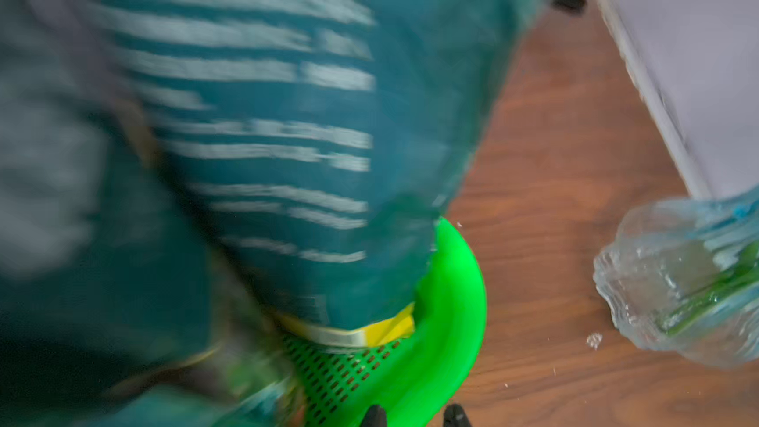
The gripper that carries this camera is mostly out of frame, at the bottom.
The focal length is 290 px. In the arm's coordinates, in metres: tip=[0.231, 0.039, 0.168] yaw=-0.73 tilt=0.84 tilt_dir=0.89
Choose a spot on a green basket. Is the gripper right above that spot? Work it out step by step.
Green basket: pixel (428, 377)
Going straight down, the gripper lands at: (420, 408)
Gap right in the image ≈ 0.004 m
Gap up in the image ≈ 0.015 m
Image right, in the arm's axes = (cos(yaw), sin(yaw)) = (cos(-0.73), sin(-0.73)) = (0.745, -0.667)
Image up, in the arm's axes = (-sin(yaw), cos(yaw)) = (0.667, 0.745)
Move = gap right * image right + gap up * image up = 0.004 * (0.745, -0.667) + 0.015 * (0.667, 0.745) = (0.013, 0.009) m
Target = tip + move = (0.231, 0.039) + (0.013, 0.009) = (0.244, 0.048) m
Distance to move = sqrt(0.013^2 + 0.009^2) = 0.016 m
Lined up (within 0.02 m)? 0.016 < 0.02, so yes
